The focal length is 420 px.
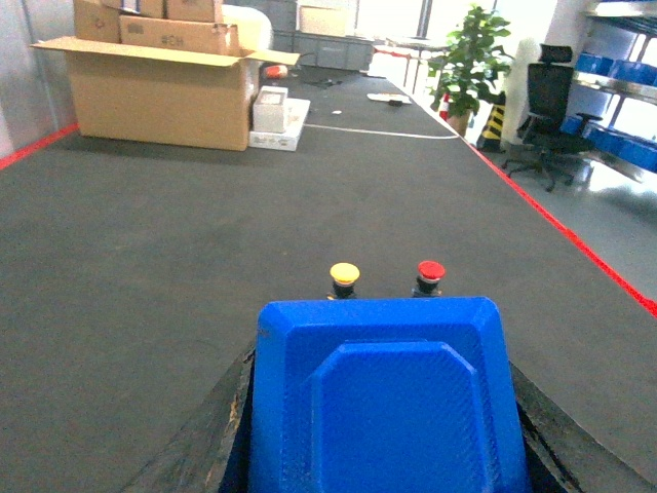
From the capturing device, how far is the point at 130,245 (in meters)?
0.71

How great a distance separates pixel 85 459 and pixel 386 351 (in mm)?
438

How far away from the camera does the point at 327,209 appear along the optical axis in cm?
91.8

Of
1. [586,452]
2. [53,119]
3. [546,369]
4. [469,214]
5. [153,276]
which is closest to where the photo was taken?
[586,452]

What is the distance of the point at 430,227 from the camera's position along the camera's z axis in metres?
0.89

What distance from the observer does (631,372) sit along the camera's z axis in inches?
22.18

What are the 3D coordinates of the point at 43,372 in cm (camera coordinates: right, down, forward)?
(-33.0, 13.1, 46.7)

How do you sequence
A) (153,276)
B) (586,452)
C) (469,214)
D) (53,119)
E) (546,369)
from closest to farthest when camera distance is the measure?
(586,452) < (546,369) < (153,276) < (469,214) < (53,119)

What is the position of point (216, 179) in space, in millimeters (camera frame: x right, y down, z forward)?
(-289, -185, 997)

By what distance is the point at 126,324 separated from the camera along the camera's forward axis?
21.55 inches

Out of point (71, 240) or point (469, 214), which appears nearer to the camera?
point (71, 240)

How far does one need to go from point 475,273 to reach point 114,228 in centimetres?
66.3

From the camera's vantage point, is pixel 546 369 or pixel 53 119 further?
pixel 53 119

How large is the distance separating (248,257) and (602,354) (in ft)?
1.85

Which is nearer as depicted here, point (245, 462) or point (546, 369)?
point (245, 462)

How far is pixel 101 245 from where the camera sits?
0.70 m

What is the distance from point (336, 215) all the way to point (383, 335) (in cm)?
83.3

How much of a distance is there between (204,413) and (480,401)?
4.6cm

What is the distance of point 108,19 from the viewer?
1058 millimetres

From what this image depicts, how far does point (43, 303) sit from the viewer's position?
22.29 inches

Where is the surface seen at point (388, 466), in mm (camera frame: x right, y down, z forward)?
(9, 34, 67)

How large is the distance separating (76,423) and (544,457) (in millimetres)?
478

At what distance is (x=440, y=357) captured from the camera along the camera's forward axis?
0.07m
